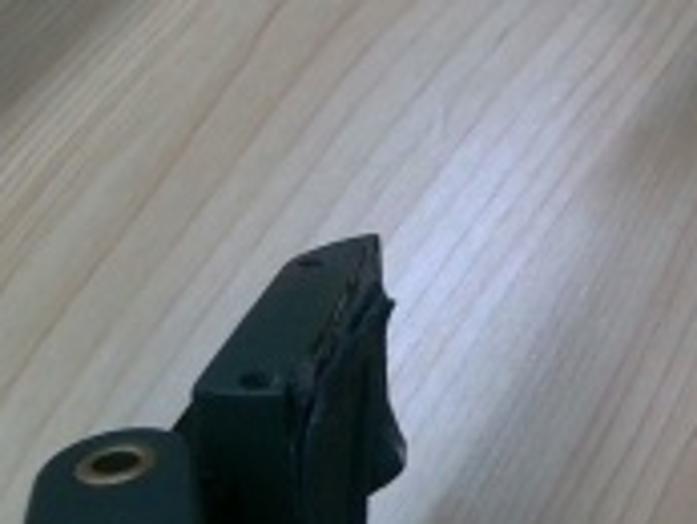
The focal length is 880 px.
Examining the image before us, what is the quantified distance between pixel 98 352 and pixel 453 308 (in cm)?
6.2

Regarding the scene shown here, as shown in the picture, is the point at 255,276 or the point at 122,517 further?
the point at 255,276

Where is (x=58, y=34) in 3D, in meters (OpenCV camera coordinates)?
(-0.059, -0.047, 0.199)

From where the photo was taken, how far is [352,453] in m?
0.088

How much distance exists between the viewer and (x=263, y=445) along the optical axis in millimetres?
73

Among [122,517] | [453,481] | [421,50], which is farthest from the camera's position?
[421,50]

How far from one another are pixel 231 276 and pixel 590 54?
87 mm

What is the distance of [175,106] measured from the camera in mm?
187

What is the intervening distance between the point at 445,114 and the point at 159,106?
0.057 m

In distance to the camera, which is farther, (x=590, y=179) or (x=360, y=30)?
(x=360, y=30)

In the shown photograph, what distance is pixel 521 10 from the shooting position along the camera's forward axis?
0.623 feet

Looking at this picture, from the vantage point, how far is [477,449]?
14.7 cm

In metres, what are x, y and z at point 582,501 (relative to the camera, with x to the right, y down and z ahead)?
(0.039, 0.040, 0.140)

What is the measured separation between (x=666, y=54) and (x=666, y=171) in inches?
1.19

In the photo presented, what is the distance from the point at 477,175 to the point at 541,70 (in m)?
0.030

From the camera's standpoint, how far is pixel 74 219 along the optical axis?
177 mm

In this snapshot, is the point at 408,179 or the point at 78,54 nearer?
the point at 408,179

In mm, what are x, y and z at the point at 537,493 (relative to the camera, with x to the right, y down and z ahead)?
(32, 39, 142)

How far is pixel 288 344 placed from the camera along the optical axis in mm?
80

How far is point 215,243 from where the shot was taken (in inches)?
6.74

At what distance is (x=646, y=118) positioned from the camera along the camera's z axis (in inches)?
6.82

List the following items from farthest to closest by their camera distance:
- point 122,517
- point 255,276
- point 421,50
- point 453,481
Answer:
point 421,50 > point 255,276 > point 453,481 > point 122,517

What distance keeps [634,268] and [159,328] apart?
0.087 metres
